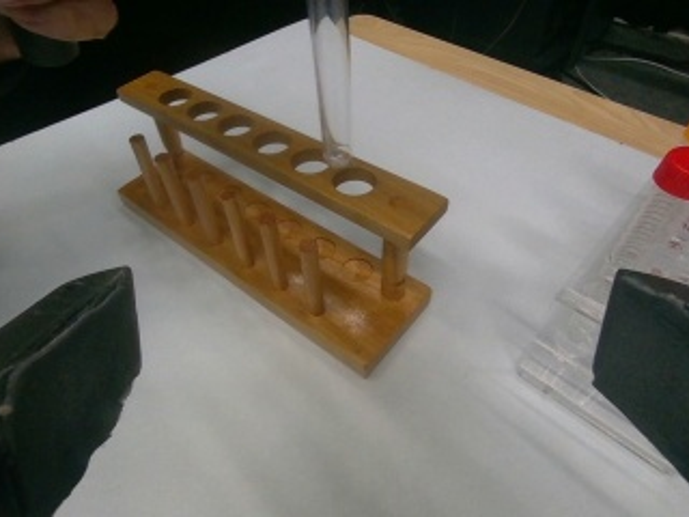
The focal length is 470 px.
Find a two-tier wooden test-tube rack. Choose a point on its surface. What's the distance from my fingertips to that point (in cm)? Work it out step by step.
Where the fingertips would meet: at (354, 293), depth ≈ 11.2 cm
Two-tier wooden test-tube rack: at (343, 294), depth ≈ 28.2 cm
Forward = object depth - fingertip depth = 28.2 - 11.2 = 17.0 cm
Right of the fingertips ≈ 0.7 cm
Down from the fingertips ≈ 1.3 cm
Distance = √(forward² + right² + down²) = √(17.0² + 0.7² + 1.3²) = 17.1 cm
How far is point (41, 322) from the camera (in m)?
0.067
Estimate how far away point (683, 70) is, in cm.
161.1
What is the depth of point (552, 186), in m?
0.358
